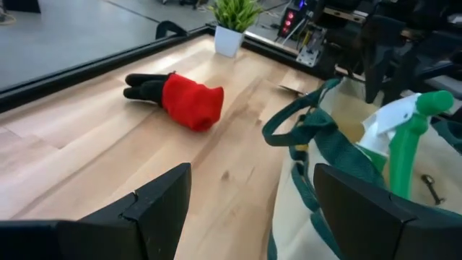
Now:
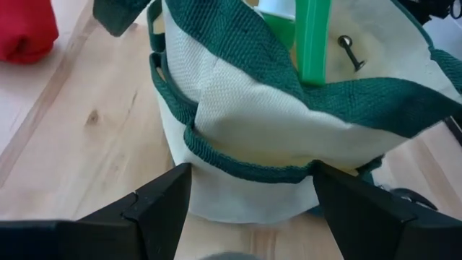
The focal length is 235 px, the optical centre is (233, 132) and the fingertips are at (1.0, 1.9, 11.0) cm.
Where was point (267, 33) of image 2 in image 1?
[373, 168]
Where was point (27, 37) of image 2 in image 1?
[209, 119]
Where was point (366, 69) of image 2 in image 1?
[445, 205]
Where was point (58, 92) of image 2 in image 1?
[209, 153]
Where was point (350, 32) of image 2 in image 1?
[432, 174]
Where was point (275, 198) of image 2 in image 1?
out of view
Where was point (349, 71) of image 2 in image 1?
[431, 202]
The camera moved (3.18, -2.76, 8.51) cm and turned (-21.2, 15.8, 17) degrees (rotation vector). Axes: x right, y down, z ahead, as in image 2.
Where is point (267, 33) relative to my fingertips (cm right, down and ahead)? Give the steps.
Match in image 1: (373, 168)
Lens distortion: small, but the shift is too small to rely on once the turn is undone
Estimated depth ≈ 7.2 cm
Right of the camera = (x - centre x) · depth / focal length = (267 - 233) · 7.2 / 235 = 1.0 cm
Down from the camera = (y - centre y) · depth / focal length = (33 - 132) · 7.2 / 235 = -3.0 cm
From the fingertips = (right, down, depth) - fingertips = (1.0, -3.0, 7.2) - (1.0, 1.9, 11.0) = (0.0, -4.9, -3.8) cm
Between the fingers? no
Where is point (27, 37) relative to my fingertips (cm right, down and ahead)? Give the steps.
Match in image 1: (209, 119)
Lens distortion: small
Without the rotation = (209, 119) rotated by (21.2, -15.8, -17) degrees = (117, 42)
Shift in x = 117 - 27 = 90 px
Pixels from centre = 117 - 233 = -116 px
Depth = (focal length · move right - pixels from centre · move ahead) / shift = (235 · 3.18 - (-116) · 8.51) / 90 = (747.3 - (-987.16)) / 90 = 1734.46 / 90 = 19.3 cm
Right of the camera ≈ -17.2 cm
Down from the camera ≈ -7.8 cm
From the fingertips = (right, down, depth) - fingertips = (-17.2, -7.8, 19.3) - (1.0, 1.9, 11.0) = (-18.2, -9.7, 8.3) cm
Between the fingers? no
